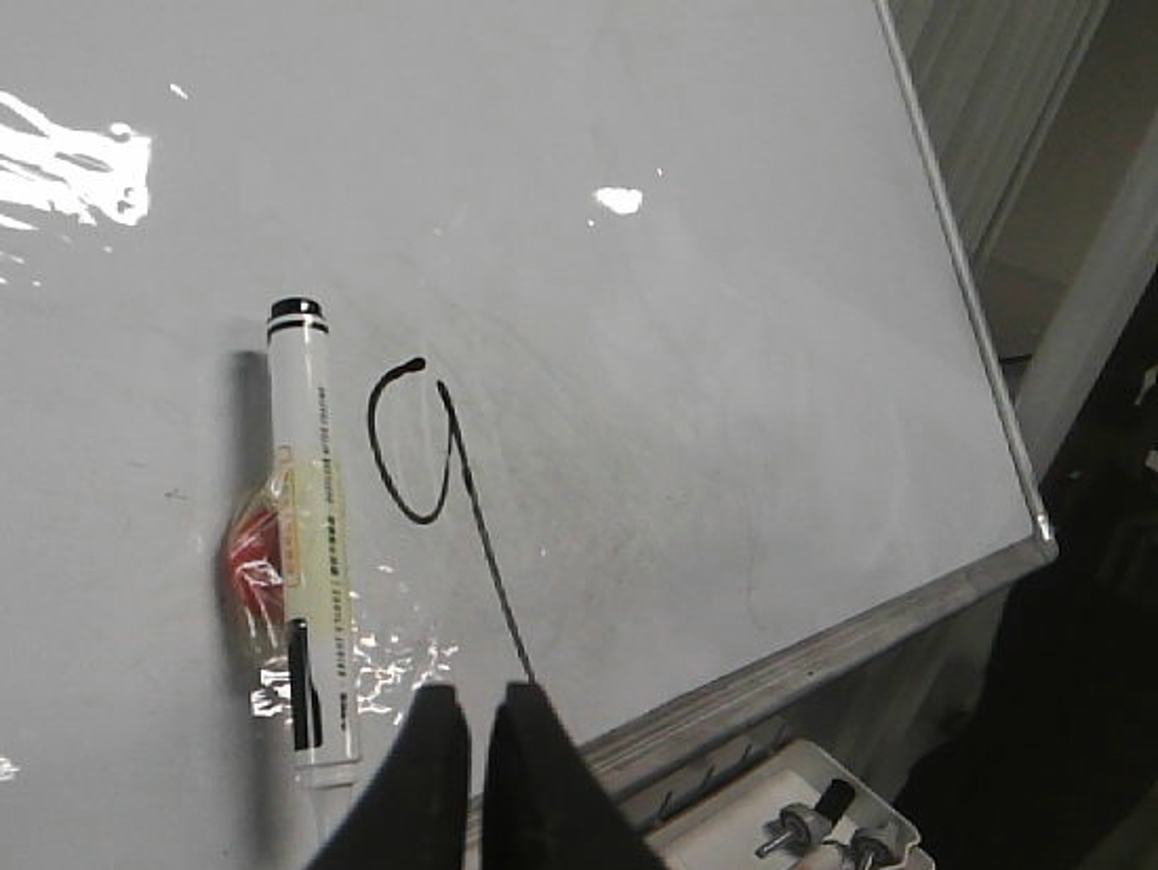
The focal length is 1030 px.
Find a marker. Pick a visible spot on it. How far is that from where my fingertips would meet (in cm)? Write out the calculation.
Where the fingertips would meet: at (481, 758), depth ~ 11.6 cm
Marker: at (308, 493), depth ~ 24.6 cm
Forward = object depth - fingertip depth = 24.6 - 11.6 = 13.0 cm
Right of the fingertips ~ -4.2 cm
Down from the fingertips ~ -2.6 cm
Straight-line distance = sqrt(forward**2 + right**2 + down**2) = sqrt(13.0**2 + (-4.2)**2 + (-2.6)**2) = 13.9 cm
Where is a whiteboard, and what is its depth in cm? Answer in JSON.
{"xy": [649, 226], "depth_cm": 43.0}
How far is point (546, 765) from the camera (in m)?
0.093
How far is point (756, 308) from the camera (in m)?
0.479
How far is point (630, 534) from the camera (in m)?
0.369
